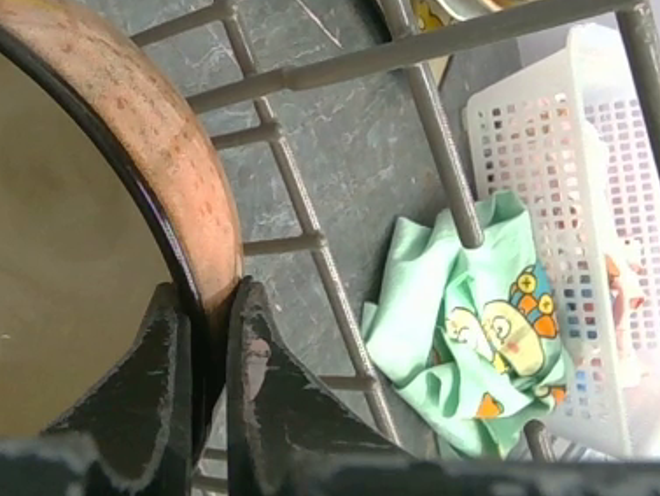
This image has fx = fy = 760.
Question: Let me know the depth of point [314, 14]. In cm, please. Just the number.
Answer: 48.0

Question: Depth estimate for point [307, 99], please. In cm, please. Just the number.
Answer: 46.8

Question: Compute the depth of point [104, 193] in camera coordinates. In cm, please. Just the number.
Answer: 16.7

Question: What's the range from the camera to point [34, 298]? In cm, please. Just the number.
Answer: 18.4

